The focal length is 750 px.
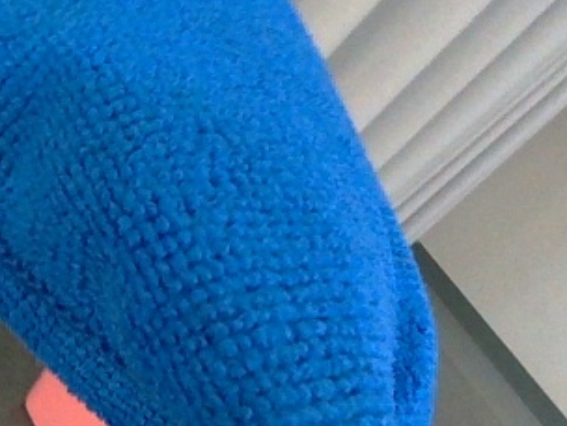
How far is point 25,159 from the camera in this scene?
0.098 meters

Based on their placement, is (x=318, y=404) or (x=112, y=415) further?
(x=112, y=415)

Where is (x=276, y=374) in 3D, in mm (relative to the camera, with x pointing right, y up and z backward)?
(-1, -16, -71)

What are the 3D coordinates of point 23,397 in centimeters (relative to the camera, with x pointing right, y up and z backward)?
(-18.5, -13.0, -51.0)

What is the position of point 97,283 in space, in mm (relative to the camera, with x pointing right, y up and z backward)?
(-22, -8, -86)

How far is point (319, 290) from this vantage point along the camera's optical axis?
0.078 m

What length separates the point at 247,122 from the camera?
99mm

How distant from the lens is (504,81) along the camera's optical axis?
32.80 inches

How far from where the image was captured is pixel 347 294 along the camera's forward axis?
80 mm

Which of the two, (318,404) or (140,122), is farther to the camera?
(140,122)

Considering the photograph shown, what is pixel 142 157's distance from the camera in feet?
0.291

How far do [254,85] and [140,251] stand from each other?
0.126 feet

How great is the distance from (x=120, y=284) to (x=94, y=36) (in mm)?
45

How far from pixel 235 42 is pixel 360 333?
6.0 centimetres

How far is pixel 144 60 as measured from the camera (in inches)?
4.20

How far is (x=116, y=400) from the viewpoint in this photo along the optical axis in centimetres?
9.0

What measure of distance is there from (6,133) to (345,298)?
5.3cm

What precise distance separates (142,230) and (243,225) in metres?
0.011

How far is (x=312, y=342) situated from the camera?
0.074 m

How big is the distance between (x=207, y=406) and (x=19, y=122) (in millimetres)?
51
